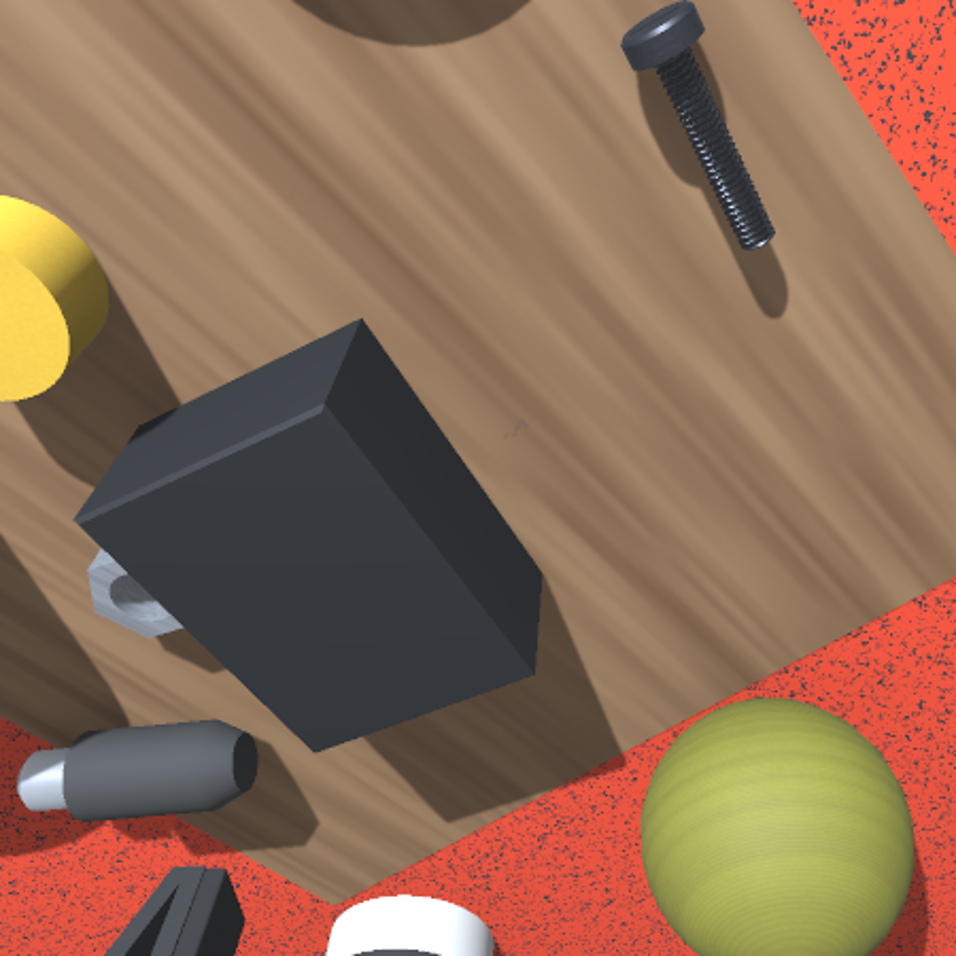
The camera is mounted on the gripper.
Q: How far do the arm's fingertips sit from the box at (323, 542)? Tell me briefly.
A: About 7.6 cm straight-line.
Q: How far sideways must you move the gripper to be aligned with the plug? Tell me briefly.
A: It comes to 10.1 cm left.
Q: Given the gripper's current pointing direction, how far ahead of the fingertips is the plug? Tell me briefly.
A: About 7.6 cm.
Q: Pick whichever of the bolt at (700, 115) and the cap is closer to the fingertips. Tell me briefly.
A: Closer one's the bolt.
